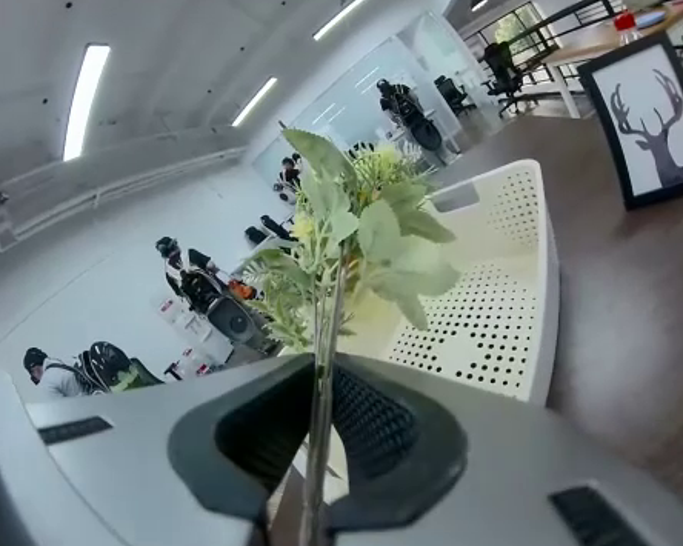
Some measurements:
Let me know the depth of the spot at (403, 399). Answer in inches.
2.8 inches
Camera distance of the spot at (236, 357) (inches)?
115.1 inches
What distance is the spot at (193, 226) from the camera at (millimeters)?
3573 millimeters
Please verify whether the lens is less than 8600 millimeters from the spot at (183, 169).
yes
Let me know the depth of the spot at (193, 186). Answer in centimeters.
380.4 centimeters
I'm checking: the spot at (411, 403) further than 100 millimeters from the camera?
no
